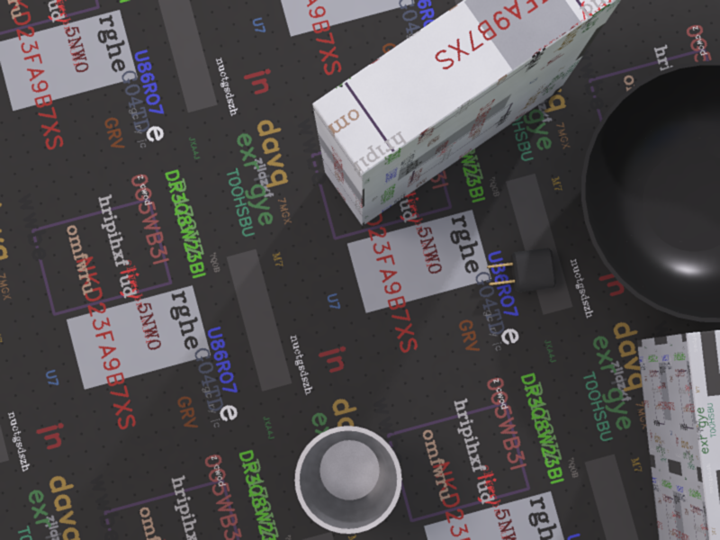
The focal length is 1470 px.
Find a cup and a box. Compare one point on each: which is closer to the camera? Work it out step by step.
Cup: pixel (347, 480), depth: about 108.0 cm
Box: pixel (447, 93), depth: about 82.6 cm
Depths: 82.6 < 108.0
Closer: box
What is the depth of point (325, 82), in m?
1.106
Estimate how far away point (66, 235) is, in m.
1.098
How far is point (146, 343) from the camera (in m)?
1.092
